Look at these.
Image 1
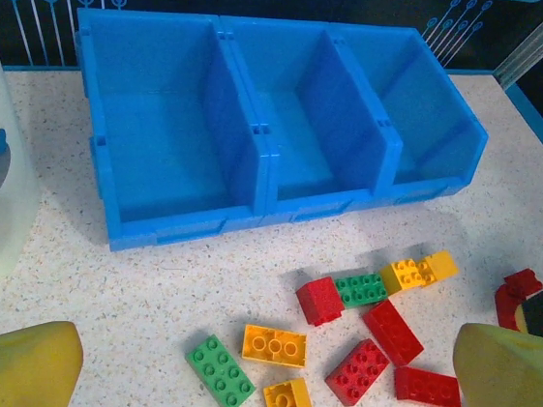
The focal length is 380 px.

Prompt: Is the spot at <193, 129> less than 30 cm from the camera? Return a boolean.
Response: false

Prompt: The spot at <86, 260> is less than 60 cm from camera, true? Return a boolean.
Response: true

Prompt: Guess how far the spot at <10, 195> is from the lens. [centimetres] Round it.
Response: The spot at <10, 195> appears at a camera distance of 30 cm.

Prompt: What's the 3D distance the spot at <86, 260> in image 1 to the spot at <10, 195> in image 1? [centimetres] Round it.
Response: The actual distance between the spot at <86, 260> in image 1 and the spot at <10, 195> in image 1 is close to 10 cm.

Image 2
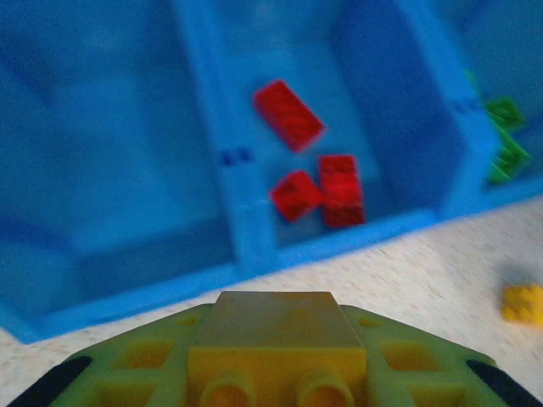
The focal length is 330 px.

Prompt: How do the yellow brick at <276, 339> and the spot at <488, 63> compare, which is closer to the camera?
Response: Of the yellow brick at <276, 339> and the spot at <488, 63>, the lower depth value goes to the yellow brick at <276, 339>.

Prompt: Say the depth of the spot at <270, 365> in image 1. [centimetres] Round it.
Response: The z-distance from the camera to the spot at <270, 365> in image 1 is 37 cm.

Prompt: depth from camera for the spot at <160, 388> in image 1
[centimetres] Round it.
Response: The spot at <160, 388> in image 1 is at a depth of 33 cm.

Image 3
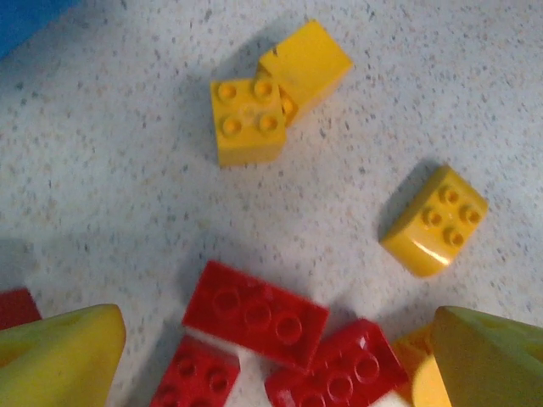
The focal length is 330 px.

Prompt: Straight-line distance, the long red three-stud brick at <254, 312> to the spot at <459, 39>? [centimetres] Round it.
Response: The distance separating the long red three-stud brick at <254, 312> and the spot at <459, 39> is roughly 22 cm.

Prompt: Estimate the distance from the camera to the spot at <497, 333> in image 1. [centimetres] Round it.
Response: Relative to the camera, the spot at <497, 333> in image 1 sits at a depth of 8 cm.

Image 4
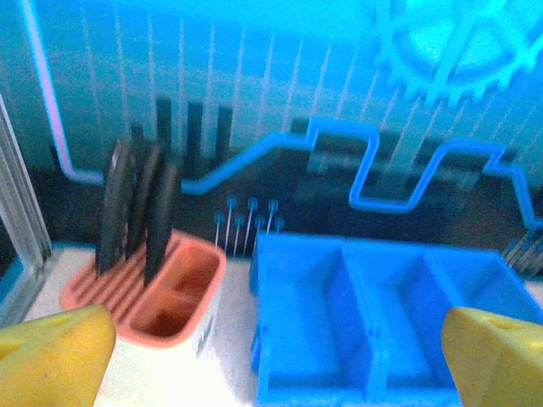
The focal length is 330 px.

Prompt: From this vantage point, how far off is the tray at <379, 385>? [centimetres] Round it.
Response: The camera's distance to the tray at <379, 385> comes out to 42 cm.

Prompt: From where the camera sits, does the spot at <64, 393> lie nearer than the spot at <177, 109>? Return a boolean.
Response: true

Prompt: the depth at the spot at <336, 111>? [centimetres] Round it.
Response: The scene depth at the spot at <336, 111> is 48 cm.

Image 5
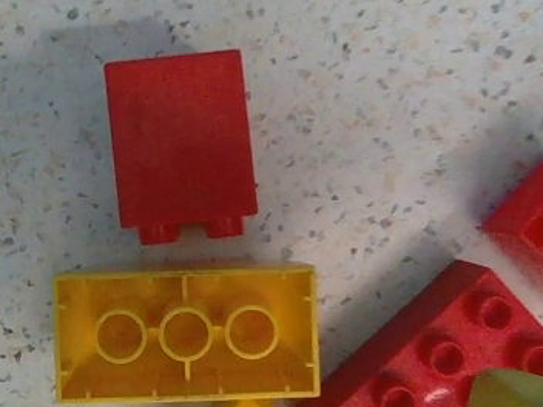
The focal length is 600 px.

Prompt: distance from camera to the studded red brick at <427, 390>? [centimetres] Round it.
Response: The studded red brick at <427, 390> is at a depth of 16 cm.

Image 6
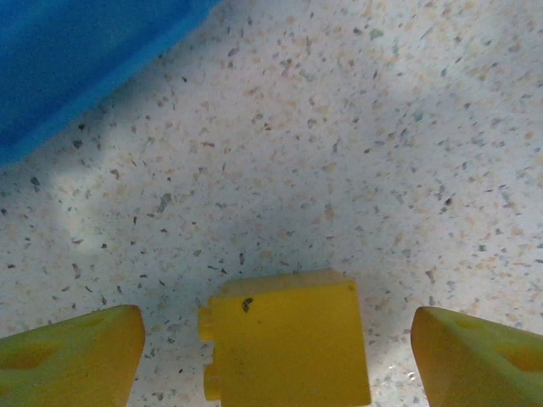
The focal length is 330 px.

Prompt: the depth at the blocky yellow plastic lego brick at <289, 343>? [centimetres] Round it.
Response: As far as I can tell, the blocky yellow plastic lego brick at <289, 343> is 8 cm from the camera.

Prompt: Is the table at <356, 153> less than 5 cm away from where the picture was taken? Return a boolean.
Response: false

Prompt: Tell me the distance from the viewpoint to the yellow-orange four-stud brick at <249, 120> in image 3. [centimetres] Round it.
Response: Measured from the camera, the yellow-orange four-stud brick at <249, 120> in image 3 is 15 cm away.

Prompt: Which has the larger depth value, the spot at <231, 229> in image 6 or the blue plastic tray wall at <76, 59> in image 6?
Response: Of the spot at <231, 229> in image 6 and the blue plastic tray wall at <76, 59> in image 6, the one sitting further away is the spot at <231, 229> in image 6.

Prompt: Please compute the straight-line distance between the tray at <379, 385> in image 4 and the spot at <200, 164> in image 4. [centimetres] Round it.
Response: The distance from the tray at <379, 385> in image 4 to the spot at <200, 164> in image 4 is 40 cm.

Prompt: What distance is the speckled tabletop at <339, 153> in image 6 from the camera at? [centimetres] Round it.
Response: The speckled tabletop at <339, 153> in image 6 lies at roughly 12 cm from the camera.

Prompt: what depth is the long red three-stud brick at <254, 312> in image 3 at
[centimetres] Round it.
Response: The distance from the camera to the long red three-stud brick at <254, 312> in image 3 is 15 cm.

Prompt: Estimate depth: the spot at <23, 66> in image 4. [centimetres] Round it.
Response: Relative to the camera, the spot at <23, 66> in image 4 sits at a depth of 42 cm.

